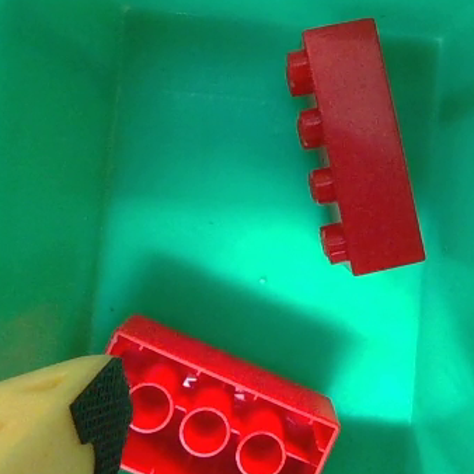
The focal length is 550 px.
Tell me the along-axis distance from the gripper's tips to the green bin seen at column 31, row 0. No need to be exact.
42 millimeters

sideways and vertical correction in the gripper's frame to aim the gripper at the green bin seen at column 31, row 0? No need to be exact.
left: 57 millimeters and up: 57 millimeters

